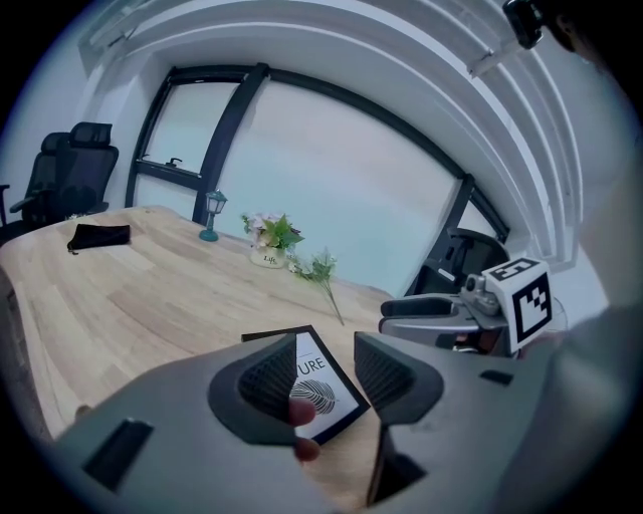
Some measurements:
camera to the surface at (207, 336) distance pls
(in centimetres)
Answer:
19.8 centimetres
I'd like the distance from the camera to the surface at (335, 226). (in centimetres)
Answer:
97.0 centimetres
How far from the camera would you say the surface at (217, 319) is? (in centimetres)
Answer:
23.7 centimetres
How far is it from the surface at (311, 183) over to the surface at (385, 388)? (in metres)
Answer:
0.978 metres
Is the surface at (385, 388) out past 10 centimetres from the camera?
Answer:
No
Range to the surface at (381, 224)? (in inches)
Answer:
38.8 inches
